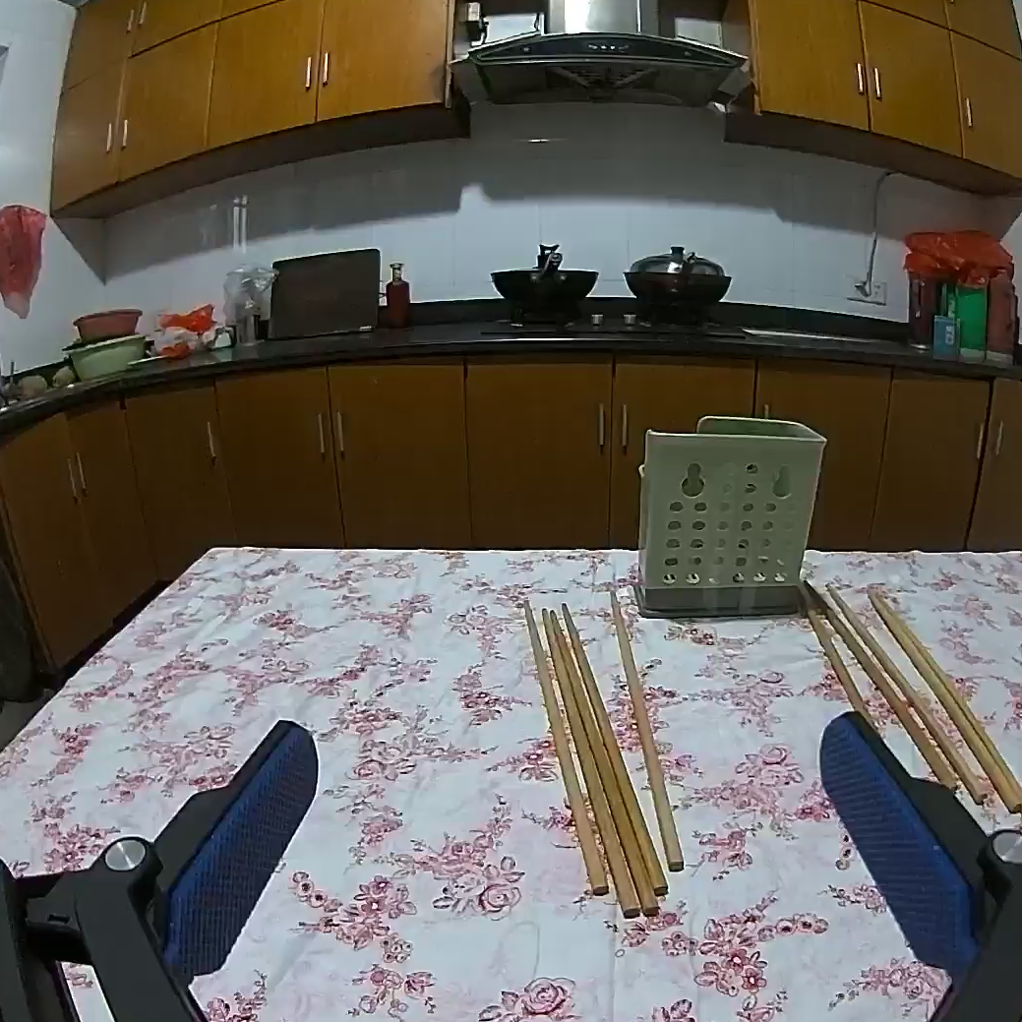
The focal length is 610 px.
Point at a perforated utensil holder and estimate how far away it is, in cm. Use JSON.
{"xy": [732, 489], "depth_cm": 42.7}
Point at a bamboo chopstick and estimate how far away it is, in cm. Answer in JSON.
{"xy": [547, 684], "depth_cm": 38.4}
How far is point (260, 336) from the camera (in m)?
1.938
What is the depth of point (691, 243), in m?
1.893
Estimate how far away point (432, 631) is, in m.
0.443
